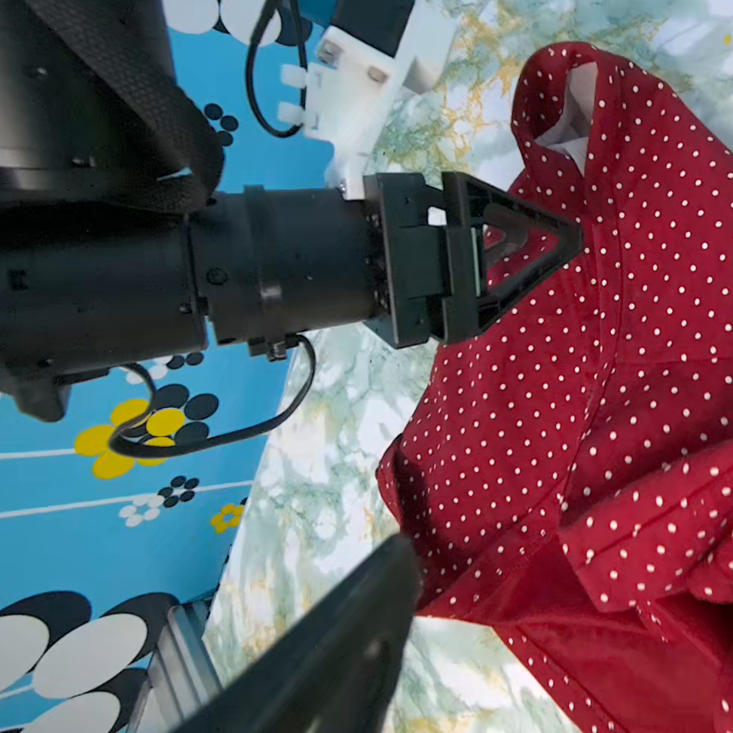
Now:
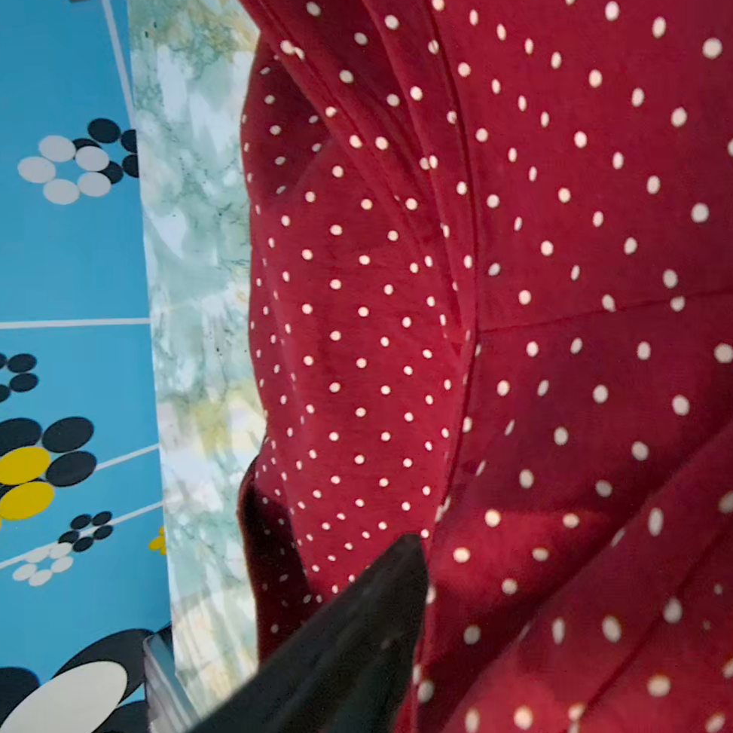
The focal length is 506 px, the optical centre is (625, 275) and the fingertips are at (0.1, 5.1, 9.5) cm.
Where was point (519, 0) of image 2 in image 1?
[663, 227]
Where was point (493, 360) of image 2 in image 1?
[620, 376]
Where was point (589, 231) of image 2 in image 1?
[679, 327]
